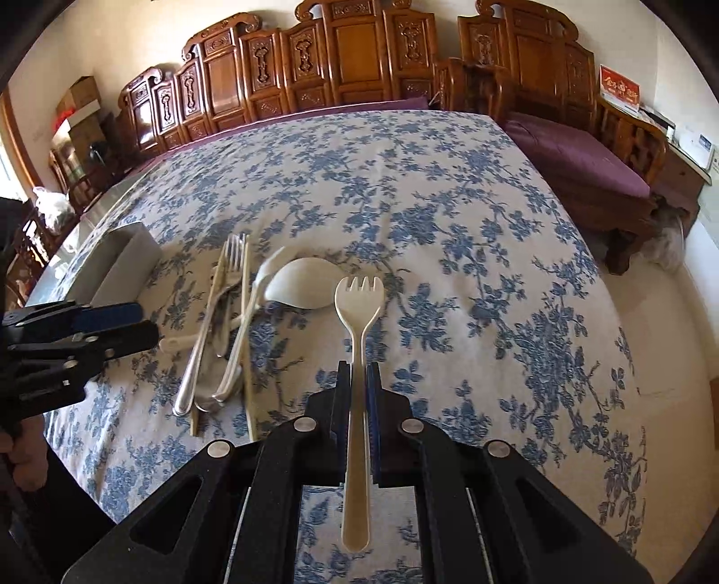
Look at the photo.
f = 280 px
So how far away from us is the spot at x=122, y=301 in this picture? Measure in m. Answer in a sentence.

The spot at x=122, y=301 sits about 0.237 m away.

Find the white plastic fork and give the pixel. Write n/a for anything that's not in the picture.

x=360, y=315

